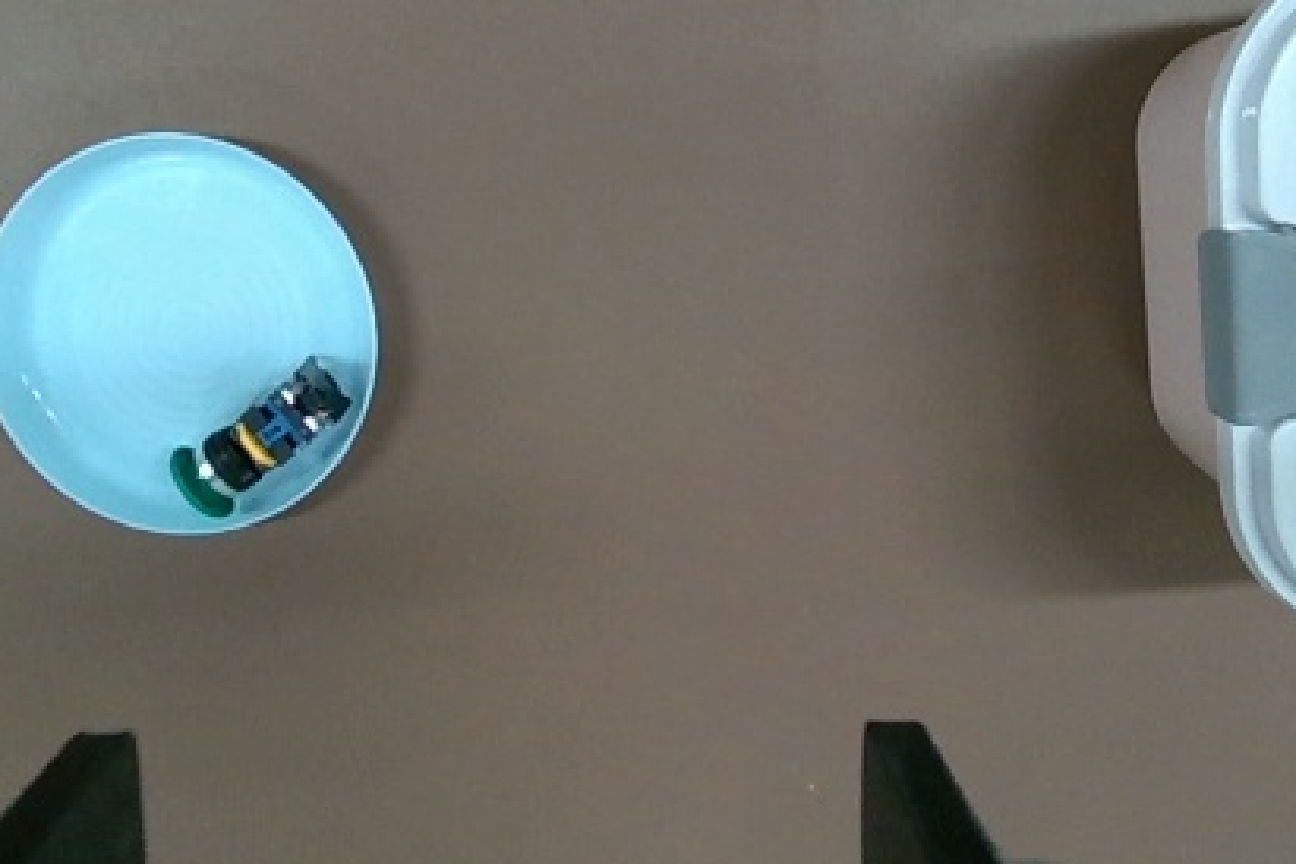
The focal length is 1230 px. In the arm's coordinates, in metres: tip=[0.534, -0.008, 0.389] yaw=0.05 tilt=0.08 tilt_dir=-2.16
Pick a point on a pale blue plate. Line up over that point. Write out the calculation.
Pale blue plate: at (168, 275)
Where the gripper would land: (608, 292)
Gap right in the picture ≈ -0.202 m
Gap up in the picture ≈ 0.010 m
Picture right, in the arm's axes = (cos(yaw), sin(yaw)) = (cos(0.05), sin(0.05)) = (0.999, 0.050)
Picture up, in the arm's axes = (-sin(yaw), cos(yaw)) = (-0.050, 0.999)
Move = gap right * picture right + gap up * picture up = -0.202 * (0.999, 0.050) + 0.010 * (-0.050, 0.999) = (-0.202, 0.000) m
New position = tip + move = (0.534, -0.008) + (-0.202, 0.000) = (0.332, -0.008) m
Distance to move = sqrt((-0.202)^2 + 0.000^2) = 0.202 m
Lined up already (within 0.02 m)? 0.202 >= 0.02, so no
